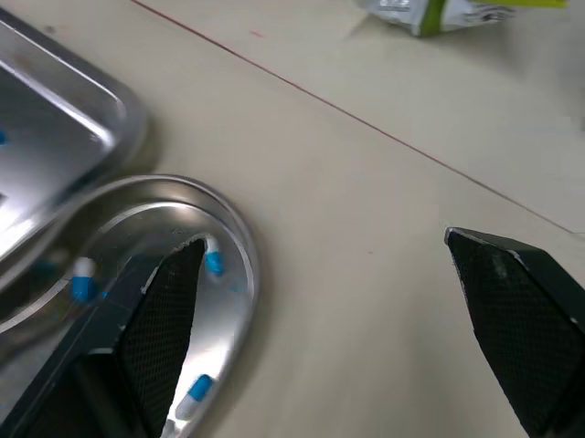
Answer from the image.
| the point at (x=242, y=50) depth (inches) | 10.8 |
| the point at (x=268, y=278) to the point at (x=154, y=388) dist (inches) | 4.5 |
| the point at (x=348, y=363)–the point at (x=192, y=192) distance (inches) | 4.6 |
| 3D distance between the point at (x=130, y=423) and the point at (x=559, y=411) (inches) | 2.9 |
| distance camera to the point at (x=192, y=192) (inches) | 7.5 |
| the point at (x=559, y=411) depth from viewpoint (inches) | 2.4 |
